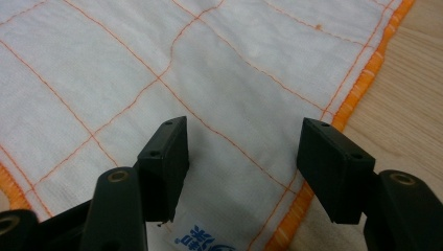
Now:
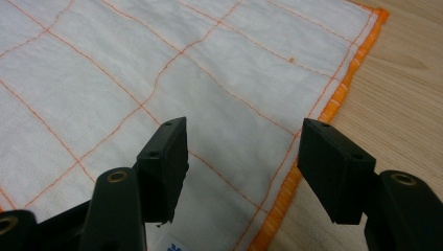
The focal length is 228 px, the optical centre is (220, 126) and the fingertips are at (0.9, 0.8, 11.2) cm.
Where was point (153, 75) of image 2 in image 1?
[168, 43]
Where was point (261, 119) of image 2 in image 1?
[286, 93]
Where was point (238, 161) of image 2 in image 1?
[264, 138]
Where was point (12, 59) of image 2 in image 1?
[19, 24]
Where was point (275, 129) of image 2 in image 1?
[302, 104]
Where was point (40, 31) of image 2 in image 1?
out of view
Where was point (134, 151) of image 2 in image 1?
[152, 126]
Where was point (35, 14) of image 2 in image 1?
out of view
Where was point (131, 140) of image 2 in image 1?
[148, 115]
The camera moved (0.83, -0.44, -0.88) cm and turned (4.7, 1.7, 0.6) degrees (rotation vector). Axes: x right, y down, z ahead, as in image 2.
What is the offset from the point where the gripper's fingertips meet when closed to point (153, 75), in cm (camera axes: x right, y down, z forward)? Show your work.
In image 1: (168, 43)
Lens distortion: small
With the camera's turn undone = (168, 43) rotated by (-4.7, -1.7, -0.6) degrees = (162, 64)
Disparity in y = 64 - 75 = -11 px
Pixels from centre = 64 - 126 = -62 px
Depth = (focal length * move down - pixels from centre * move ahead) / disparity = (228 * (-0.44) - (-62) * (-0.88)) / (-11) = (-100.32 - 54.56) / (-11) = -154.88 / (-11) = 14.1 cm
Right of the camera = (x - centre x) * depth / focal length = (153 - 220) * 14.1 / 228 = -4.1 cm
Down from the camera = (y - centre y) * depth / focal length = (75 - 126) * 14.1 / 228 = -3.2 cm
From the fingertips = (right, down, depth) - fingertips = (-4.1, -3.2, 14.1) - (0.9, 0.8, 11.2) = (-5.0, -4.0, 2.9) cm
If I closed now, would that point be between the fingertips? no
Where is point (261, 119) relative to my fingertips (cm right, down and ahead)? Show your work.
In image 1: (286, 93)
Lens distortion: small
With the camera's turn undone = (286, 93) rotated by (-4.7, -1.7, -0.6) degrees = (278, 111)
Disparity in x = 278 - 261 = 17 px
Pixels from centre = 278 - 220 = 58 px
Depth = (focal length * move right - pixels from centre * move ahead) / disparity = (228 * 0.83 - 58 * (-0.88)) / 17 = (189.24 - (-51.04)) / 17 = 240.28 / 17 = 14.1 cm
Right of the camera = (x - centre x) * depth / focal length = (261 - 220) * 14.1 / 228 = 2.5 cm
Down from the camera = (y - centre y) * depth / focal length = (119 - 126) * 14.1 / 228 = -0.4 cm
From the fingertips = (right, down, depth) - fingertips = (2.5, -0.4, 14.1) - (0.9, 0.8, 11.2) = (1.6, -1.2, 2.9) cm
If I closed now, would that point be between the fingertips? no
